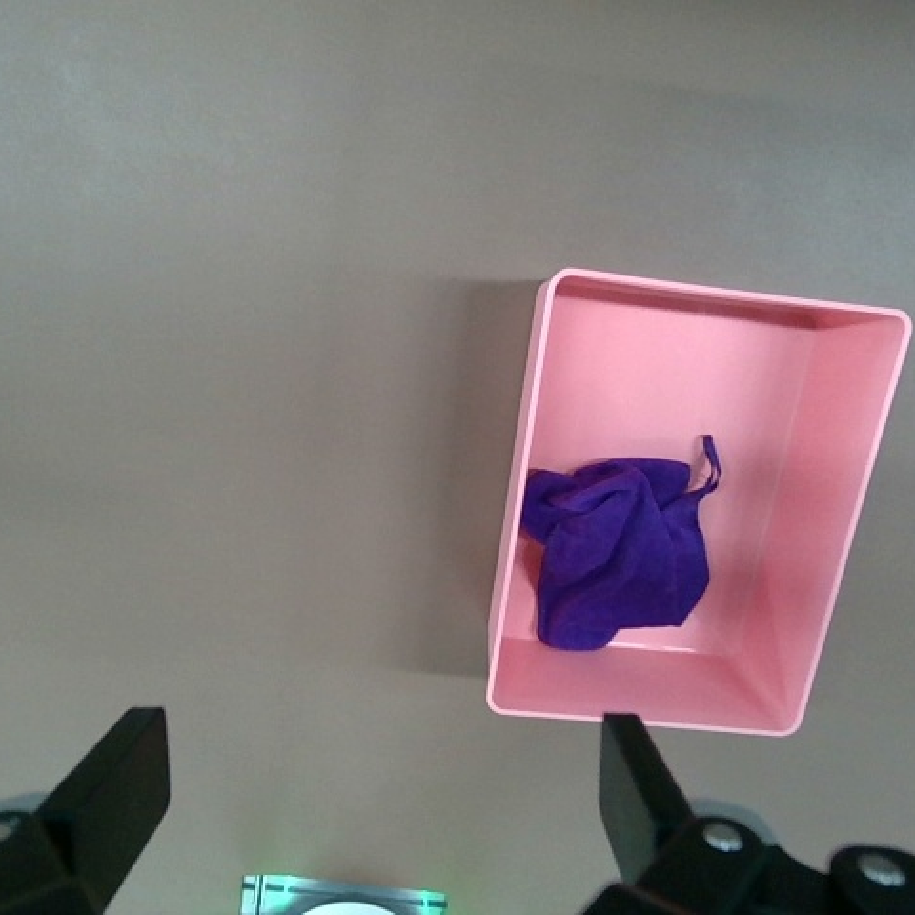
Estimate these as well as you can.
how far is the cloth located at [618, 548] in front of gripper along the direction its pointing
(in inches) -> 16.1 in
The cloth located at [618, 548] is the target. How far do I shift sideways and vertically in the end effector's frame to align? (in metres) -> 0.154 m right / 0.057 m down
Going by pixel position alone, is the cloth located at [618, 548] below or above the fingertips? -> above
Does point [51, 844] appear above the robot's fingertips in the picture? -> no
